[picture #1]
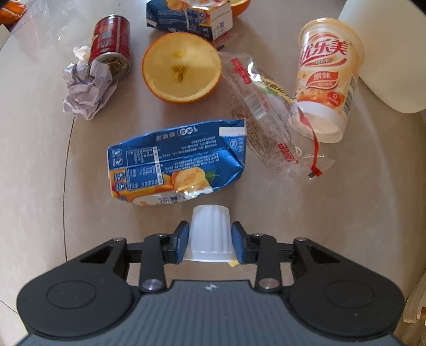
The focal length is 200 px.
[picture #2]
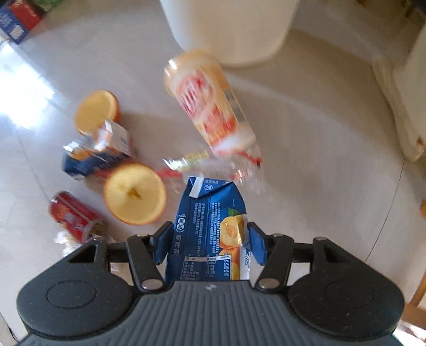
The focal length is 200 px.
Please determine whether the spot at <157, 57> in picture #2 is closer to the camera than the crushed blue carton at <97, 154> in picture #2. no
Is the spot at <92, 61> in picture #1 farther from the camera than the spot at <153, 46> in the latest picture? no
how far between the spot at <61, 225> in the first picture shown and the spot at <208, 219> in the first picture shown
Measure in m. 0.150 metres
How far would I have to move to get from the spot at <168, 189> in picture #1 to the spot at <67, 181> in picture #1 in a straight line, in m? 0.115 metres
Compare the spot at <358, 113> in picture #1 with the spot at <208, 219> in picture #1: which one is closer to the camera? the spot at <208, 219> in picture #1
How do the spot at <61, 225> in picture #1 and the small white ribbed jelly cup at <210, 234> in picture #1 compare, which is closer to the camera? the small white ribbed jelly cup at <210, 234> in picture #1
